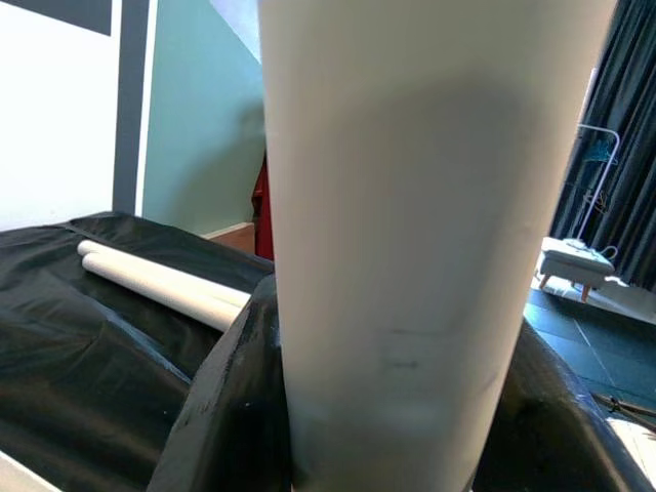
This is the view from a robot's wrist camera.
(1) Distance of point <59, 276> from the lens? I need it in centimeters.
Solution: 62.6 cm
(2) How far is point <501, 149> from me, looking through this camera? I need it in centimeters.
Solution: 5.2 cm
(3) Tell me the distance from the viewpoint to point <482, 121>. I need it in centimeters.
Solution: 5.1 cm
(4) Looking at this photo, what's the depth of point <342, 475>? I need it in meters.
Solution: 0.061 m
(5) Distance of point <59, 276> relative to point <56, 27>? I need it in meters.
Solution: 0.446 m
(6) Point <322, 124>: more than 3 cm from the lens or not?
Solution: Yep
